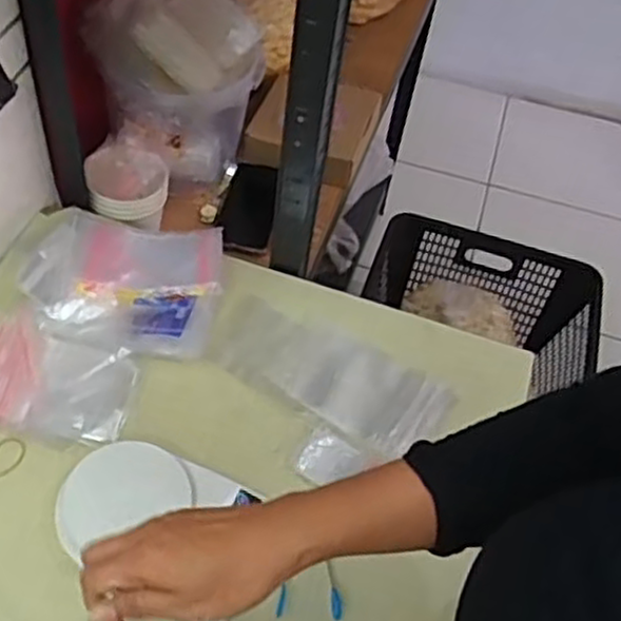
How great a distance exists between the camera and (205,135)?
3.502 ft

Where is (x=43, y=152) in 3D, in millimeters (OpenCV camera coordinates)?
(-319, -189, 917)

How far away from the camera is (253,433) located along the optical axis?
31.63 inches

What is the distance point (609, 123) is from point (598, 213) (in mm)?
406

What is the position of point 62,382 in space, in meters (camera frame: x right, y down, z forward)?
(-0.250, 0.072, 0.770)

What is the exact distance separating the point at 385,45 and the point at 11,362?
97.6 cm

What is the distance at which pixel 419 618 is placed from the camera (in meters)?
0.681

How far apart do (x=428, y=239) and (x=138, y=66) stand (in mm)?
847

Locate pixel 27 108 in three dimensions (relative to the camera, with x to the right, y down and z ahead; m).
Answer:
(-0.322, -0.230, 0.873)

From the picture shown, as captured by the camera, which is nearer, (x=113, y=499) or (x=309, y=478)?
(x=113, y=499)

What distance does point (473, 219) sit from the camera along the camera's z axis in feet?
7.206

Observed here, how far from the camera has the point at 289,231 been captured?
2.865 ft

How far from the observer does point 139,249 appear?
0.870m

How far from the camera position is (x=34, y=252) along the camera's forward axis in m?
0.830

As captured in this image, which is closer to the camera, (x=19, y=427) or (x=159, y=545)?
(x=159, y=545)

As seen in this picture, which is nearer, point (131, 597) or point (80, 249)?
point (131, 597)

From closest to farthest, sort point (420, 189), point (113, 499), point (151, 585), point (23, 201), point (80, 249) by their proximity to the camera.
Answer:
point (151, 585) → point (113, 499) → point (80, 249) → point (23, 201) → point (420, 189)

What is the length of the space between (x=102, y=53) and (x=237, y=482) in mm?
538

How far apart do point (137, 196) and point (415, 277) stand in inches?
32.36

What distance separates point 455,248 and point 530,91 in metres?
0.979

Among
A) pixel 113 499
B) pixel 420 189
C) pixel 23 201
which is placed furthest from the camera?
pixel 420 189

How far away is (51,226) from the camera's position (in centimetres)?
86.8

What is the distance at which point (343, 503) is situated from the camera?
1.560 feet
